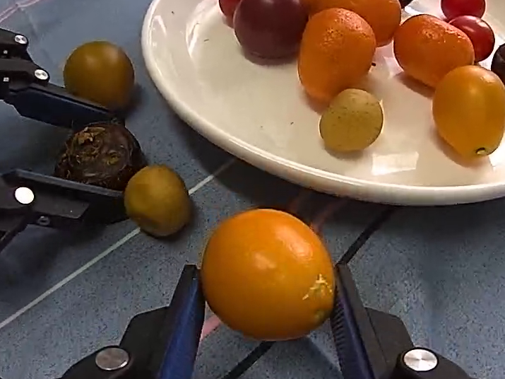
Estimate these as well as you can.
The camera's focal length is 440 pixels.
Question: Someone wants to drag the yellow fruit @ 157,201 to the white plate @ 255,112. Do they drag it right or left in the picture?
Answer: right

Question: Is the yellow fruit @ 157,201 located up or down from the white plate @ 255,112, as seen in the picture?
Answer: down

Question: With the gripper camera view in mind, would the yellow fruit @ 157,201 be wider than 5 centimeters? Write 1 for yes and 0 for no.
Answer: 0

